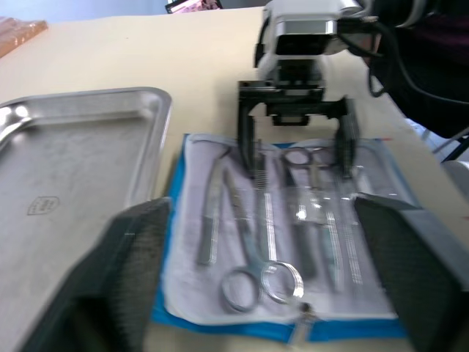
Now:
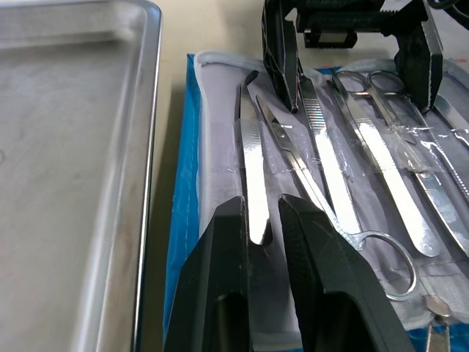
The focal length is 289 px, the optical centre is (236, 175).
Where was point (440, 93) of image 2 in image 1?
[362, 165]
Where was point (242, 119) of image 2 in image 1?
[211, 183]
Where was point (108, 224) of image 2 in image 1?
hidden
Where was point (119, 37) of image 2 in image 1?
[142, 114]
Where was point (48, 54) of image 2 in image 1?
[92, 127]
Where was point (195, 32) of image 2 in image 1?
[196, 111]
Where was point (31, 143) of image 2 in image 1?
[76, 193]
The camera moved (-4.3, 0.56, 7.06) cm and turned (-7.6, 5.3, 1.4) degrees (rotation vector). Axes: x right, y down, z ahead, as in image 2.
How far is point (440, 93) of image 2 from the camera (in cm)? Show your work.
Match in image 1: (362, 165)
Lens distortion: small
Without the rotation = (362, 165) rotated by (7.6, -5.3, -1.4) degrees = (332, 125)
Parallax in x = 332 - 440 = -108 px
Pixels from centre = 332 - 236 = 96 px
Depth = (focal length · move right - pixels from centre · move ahead) / parallax = (289 · (-4.3) - 96 · 7.06) / (-108) = (-1242.7 - 677.76) / (-108) = -1920.46 / (-108) = 17.8 cm
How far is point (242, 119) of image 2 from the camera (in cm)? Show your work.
Match in image 1: (211, 183)
Lens distortion: small
Without the rotation = (211, 183) rotated by (7.6, -5.3, -1.4) degrees = (183, 145)
Parallax in x = 183 - 242 = -59 px
Pixels from centre = 183 - 236 = -53 px
Depth = (focal length · move right - pixels from centre · move ahead) / parallax = (289 · (-4.3) - (-53) · 7.06) / (-59) = (-1242.7 - (-374.18)) / (-59) = -868.52 / (-59) = 14.7 cm
